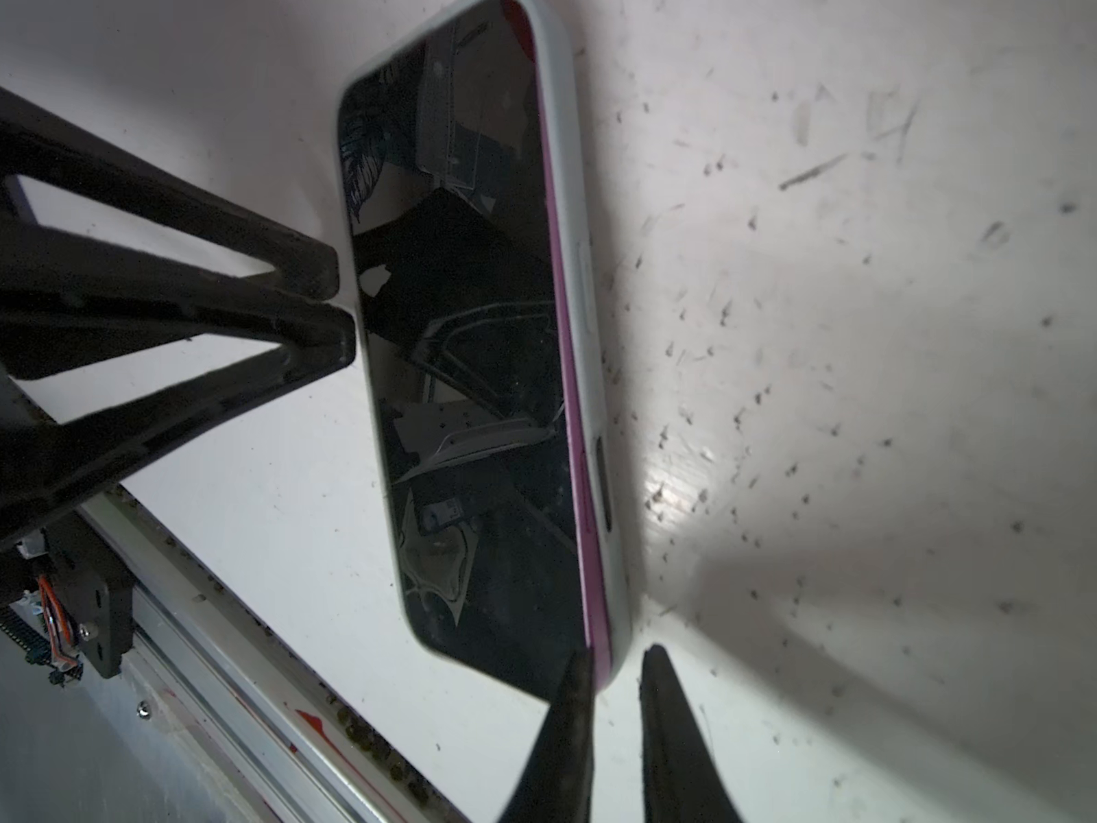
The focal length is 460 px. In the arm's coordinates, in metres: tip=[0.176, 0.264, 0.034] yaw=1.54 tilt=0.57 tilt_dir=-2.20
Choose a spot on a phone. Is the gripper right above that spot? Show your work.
Phone: at (457, 124)
Going straight down, the gripper lands at: (655, 610)
Gap right in the picture ≈ -0.040 m
Gap up in the picture ≈ 0.106 m
Picture right, in the arm's axes = (cos(yaw), sin(yaw)) = (cos(1.54), sin(1.54)) = (0.031, 1.000)
Picture up, in the arm's axes = (-sin(yaw), cos(yaw)) = (-1.000, 0.031)
Move = gap right * picture right + gap up * picture up = -0.040 * (0.031, 1.000) + 0.106 * (-1.000, 0.031) = (-0.107, -0.037) m
Goal = tip + move = (0.176, 0.264) + (-0.107, -0.037) = (0.069, 0.227) m
Distance to move = sqrt((-0.107)^2 + (-0.037)^2) = 0.113 m
Lined up (within 0.02 m)? 0.113 >= 0.02, so no
